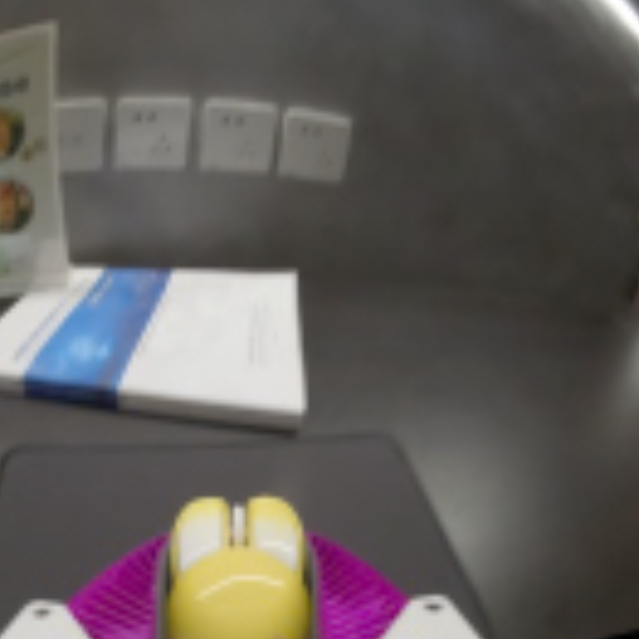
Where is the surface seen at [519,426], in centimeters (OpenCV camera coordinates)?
(21.4, 10.2, 40.1)

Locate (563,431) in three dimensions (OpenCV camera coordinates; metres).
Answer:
(0.284, 0.112, 0.412)

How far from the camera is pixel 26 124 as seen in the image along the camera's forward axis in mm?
330

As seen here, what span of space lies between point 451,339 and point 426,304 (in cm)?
9.5

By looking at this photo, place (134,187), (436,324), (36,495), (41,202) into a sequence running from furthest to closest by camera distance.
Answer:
1. (436,324)
2. (134,187)
3. (41,202)
4. (36,495)

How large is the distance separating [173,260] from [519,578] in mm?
521

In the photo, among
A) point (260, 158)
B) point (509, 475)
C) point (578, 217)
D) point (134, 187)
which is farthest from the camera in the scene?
point (578, 217)

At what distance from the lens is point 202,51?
16.83 inches

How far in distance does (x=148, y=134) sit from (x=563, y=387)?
616 millimetres

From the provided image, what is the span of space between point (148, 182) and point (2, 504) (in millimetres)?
408

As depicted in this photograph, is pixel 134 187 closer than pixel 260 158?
Yes

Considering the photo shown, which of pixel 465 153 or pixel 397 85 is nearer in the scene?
pixel 397 85

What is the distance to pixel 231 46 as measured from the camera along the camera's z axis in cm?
43.6

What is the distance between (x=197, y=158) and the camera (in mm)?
488

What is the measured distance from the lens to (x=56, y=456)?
238mm

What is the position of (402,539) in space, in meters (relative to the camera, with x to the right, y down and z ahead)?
(0.060, 0.139, 0.249)

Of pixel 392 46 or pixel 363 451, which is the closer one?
pixel 363 451

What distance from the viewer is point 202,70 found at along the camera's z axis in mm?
440

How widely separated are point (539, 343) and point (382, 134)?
387 mm

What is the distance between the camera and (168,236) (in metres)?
0.52

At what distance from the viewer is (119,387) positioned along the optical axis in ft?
0.95

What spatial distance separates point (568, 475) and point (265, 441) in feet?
0.99

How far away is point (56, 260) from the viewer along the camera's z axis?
41.0 centimetres
